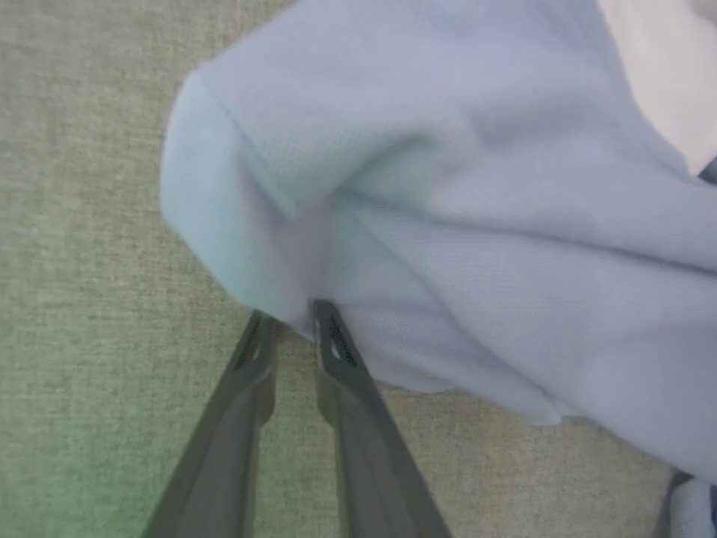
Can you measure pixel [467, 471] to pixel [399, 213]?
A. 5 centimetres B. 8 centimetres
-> B. 8 centimetres
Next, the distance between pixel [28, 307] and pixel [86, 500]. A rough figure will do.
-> 5 centimetres
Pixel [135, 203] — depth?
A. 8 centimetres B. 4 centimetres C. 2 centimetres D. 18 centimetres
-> A. 8 centimetres
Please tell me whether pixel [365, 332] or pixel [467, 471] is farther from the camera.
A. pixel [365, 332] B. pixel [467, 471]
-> B. pixel [467, 471]
